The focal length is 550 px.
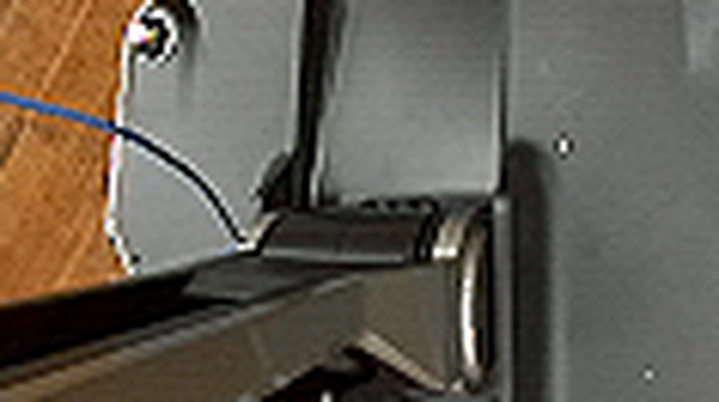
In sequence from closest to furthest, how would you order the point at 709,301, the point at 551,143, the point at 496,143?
the point at 709,301
the point at 551,143
the point at 496,143

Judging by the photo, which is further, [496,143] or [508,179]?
[496,143]

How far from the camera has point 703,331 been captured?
337 mm

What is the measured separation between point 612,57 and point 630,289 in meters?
0.163

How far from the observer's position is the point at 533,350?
368 mm

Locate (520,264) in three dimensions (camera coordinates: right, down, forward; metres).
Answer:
(0.113, 0.045, 0.377)

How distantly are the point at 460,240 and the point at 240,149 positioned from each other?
0.266 metres

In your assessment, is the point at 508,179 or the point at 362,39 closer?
the point at 508,179

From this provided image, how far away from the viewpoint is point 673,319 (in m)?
0.344

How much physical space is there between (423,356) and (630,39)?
262 millimetres

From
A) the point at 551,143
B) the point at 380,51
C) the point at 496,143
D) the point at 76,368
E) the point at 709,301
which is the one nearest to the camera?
the point at 76,368

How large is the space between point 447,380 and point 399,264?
74mm

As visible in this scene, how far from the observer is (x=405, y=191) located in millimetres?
477

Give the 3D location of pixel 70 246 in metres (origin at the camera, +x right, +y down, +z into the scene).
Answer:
(-0.525, 0.083, 1.065)

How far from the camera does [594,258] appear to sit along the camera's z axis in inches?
14.39

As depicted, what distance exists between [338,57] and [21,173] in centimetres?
83.7

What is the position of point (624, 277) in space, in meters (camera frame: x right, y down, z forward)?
(0.179, 0.052, 0.357)

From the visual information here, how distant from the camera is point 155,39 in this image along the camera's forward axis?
0.568 metres

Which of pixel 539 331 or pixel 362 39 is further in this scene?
pixel 362 39

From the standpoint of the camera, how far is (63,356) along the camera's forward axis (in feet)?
0.518

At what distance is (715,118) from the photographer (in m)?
0.343

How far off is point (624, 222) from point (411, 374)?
0.181 metres

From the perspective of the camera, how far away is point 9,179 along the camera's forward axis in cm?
111.1
